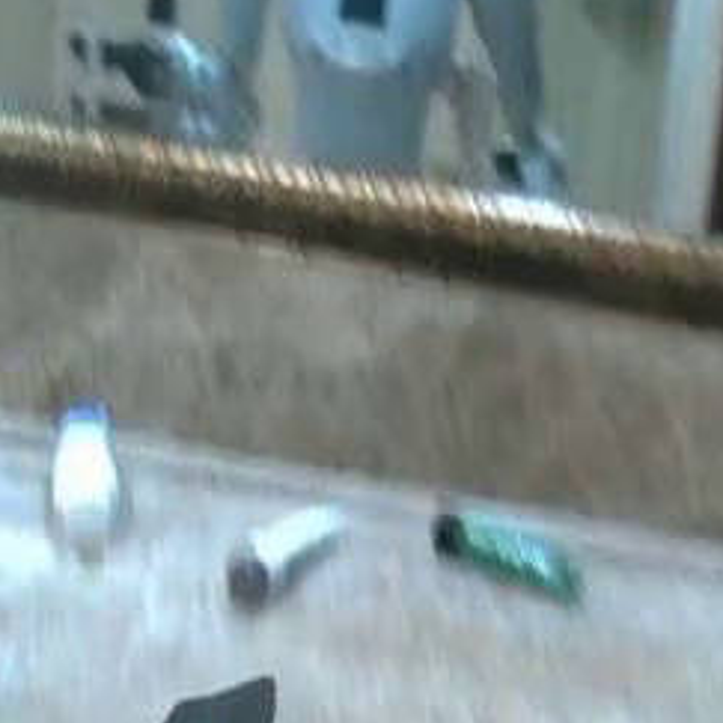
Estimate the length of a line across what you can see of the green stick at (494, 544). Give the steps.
True size ~ 10.0 cm
Edges: (436, 521), (580, 578)
Apparent size = sqrt((580 - 436)**2 + (578 - 521)**2) = 155 px
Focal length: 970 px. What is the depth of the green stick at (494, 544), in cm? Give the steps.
Distance from the camera = focal length * true size / apparent size = 970 * 10.0 / 155 = 62.6 cm
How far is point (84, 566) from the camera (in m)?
0.560
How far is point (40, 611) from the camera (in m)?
0.508
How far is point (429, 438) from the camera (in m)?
0.742
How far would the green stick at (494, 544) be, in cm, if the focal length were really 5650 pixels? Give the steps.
Distance from the camera = focal length * true size / apparent size = 5650 * 10.0 / 155 = 364.5 cm
